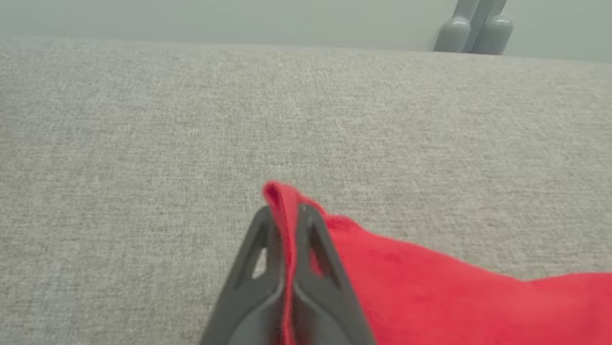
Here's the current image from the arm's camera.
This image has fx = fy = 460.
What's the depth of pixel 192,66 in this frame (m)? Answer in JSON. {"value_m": 0.227}
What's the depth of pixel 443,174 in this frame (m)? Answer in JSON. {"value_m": 0.185}
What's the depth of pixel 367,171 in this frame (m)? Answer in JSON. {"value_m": 0.182}
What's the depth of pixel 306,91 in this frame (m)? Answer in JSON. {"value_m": 0.219}
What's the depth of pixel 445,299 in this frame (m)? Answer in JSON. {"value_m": 0.140}
